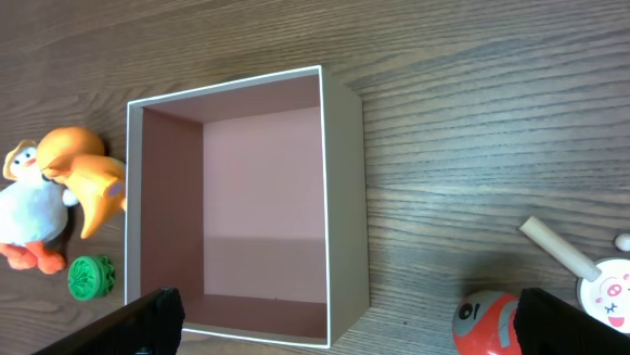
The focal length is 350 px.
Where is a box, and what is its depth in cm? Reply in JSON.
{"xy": [246, 214], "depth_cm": 36.4}
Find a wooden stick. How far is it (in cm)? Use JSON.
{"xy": [565, 252], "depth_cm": 24.8}
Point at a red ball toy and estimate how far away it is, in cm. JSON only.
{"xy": [485, 338], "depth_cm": 22.4}
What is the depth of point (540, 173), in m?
0.270
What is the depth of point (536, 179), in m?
0.271
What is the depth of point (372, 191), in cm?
31.8
